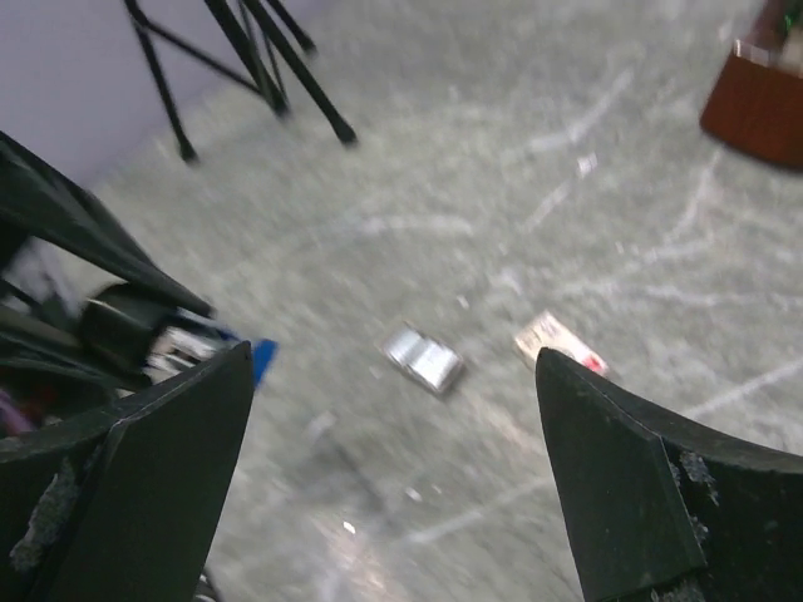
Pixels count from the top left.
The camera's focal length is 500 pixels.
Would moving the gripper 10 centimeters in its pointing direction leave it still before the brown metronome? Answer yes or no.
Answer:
yes
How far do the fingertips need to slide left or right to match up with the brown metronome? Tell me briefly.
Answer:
24.7 centimeters right, roughly.
